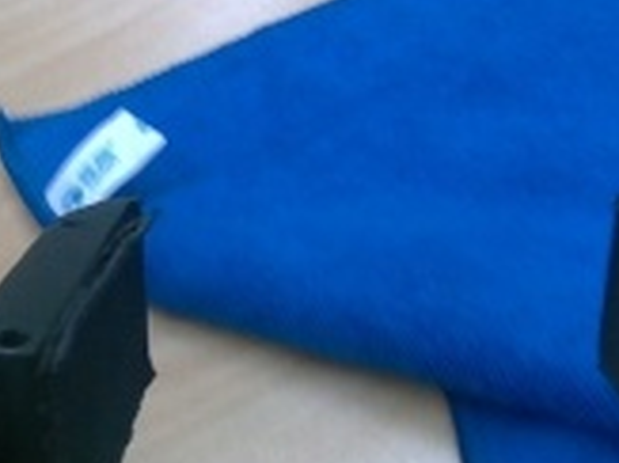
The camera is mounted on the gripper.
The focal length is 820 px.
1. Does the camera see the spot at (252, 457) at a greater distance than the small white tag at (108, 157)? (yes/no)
no
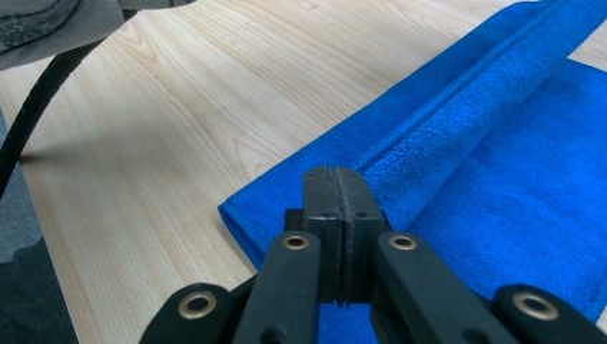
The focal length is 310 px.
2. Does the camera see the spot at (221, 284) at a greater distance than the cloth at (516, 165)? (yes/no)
no
